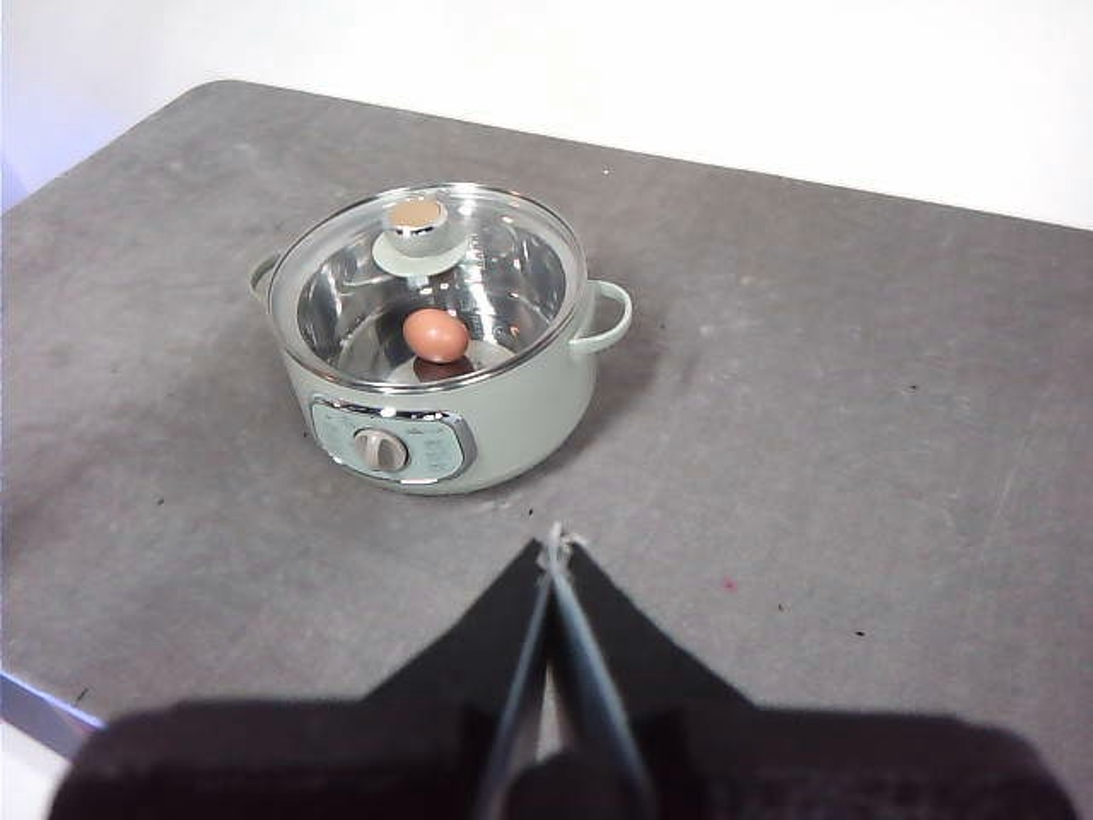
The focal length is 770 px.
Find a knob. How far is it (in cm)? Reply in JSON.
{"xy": [381, 448], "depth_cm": 52.7}
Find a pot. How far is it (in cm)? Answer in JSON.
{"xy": [381, 392], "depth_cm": 51.0}
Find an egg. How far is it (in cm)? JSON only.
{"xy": [434, 333], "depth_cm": 61.2}
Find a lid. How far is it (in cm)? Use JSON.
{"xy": [484, 255], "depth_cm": 64.0}
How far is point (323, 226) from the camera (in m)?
0.615
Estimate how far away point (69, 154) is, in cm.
134.4
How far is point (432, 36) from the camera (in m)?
0.941
